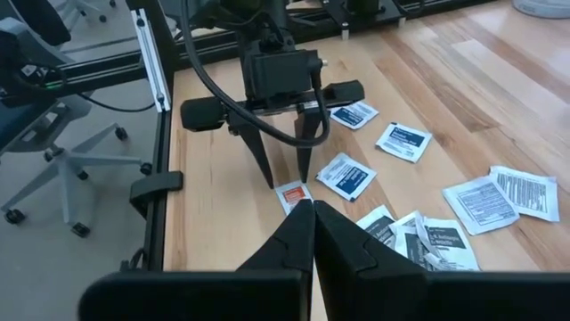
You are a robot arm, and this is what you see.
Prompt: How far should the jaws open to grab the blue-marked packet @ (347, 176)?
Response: 0.049 m.

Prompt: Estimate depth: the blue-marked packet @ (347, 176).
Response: 0.319 m.

